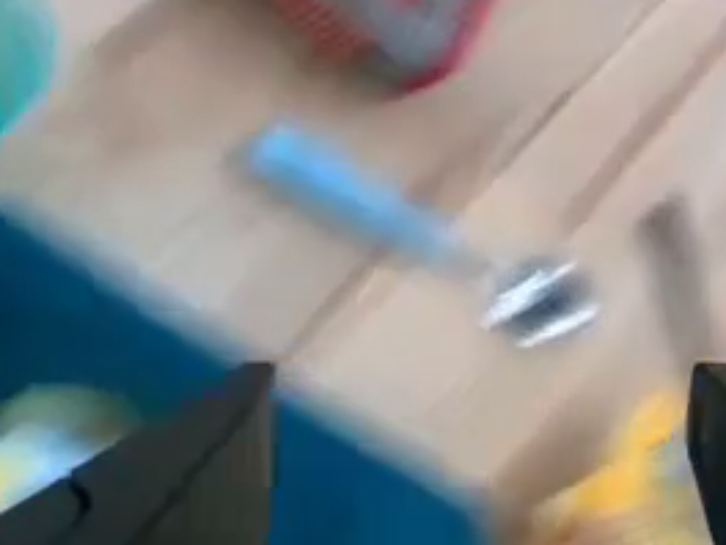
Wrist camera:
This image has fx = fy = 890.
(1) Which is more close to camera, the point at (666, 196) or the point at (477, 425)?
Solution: the point at (477, 425)
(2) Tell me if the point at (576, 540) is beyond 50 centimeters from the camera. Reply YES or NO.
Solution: NO
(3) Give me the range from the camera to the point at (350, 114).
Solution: about 32.6 centimeters
